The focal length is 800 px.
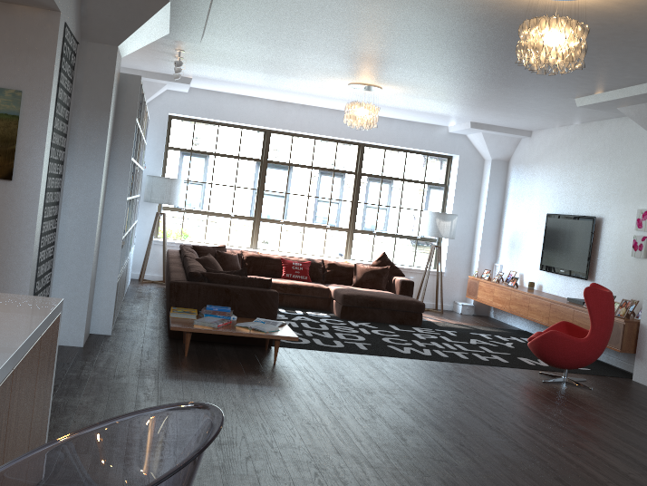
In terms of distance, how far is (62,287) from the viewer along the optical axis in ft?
22.2

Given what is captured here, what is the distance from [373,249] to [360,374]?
6393 millimetres

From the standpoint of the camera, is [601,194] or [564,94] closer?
[564,94]

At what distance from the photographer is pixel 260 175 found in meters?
12.9

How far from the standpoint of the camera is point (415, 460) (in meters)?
4.76

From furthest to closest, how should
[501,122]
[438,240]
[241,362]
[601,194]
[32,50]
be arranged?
[438,240]
[501,122]
[601,194]
[241,362]
[32,50]

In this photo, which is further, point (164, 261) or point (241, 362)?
point (164, 261)

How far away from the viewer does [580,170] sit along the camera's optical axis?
10712 millimetres

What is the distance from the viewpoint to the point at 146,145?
11807 mm

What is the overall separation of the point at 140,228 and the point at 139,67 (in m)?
2.56

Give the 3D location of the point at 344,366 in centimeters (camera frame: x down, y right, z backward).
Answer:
(113, 20, -736)

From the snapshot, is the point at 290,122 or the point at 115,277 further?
the point at 290,122

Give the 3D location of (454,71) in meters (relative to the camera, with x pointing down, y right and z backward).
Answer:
(-1.78, 1.36, -8.27)

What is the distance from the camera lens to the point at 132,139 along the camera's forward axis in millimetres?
7431

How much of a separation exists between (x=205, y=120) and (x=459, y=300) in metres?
5.07

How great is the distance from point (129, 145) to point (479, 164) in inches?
286

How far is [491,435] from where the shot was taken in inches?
218

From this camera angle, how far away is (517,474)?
15.5ft

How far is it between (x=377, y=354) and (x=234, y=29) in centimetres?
350

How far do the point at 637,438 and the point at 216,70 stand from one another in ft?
22.1

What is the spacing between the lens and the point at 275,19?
6.98m

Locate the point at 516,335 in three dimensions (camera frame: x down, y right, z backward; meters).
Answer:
(1.27, 2.66, -10.99)

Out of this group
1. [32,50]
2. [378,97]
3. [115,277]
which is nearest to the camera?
[32,50]
